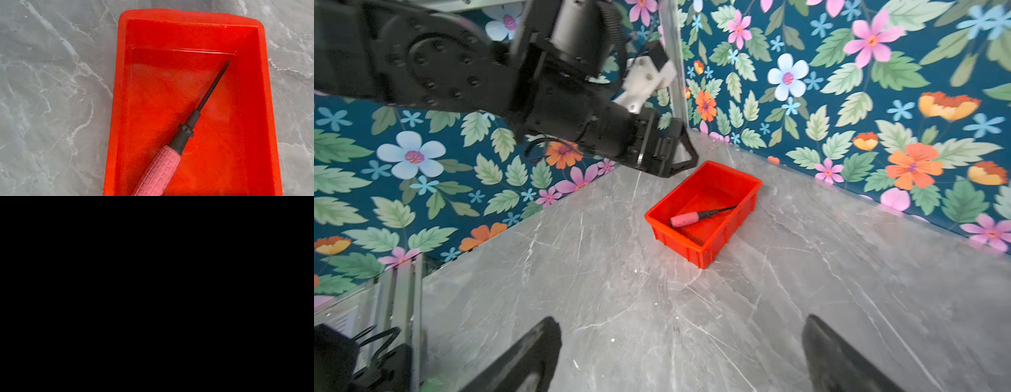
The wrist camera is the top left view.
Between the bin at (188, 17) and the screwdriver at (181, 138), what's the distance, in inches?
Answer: It comes to 4.1 inches.
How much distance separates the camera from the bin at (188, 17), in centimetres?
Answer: Maybe 23.3 centimetres.
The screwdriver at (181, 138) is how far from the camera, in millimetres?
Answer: Roughly 249 millimetres from the viewpoint.
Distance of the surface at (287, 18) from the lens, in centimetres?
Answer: It's roughly 30.8 centimetres from the lens.
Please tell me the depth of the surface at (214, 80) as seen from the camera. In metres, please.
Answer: Its depth is about 0.278 metres.
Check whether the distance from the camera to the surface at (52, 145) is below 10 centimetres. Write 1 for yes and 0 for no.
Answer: 0
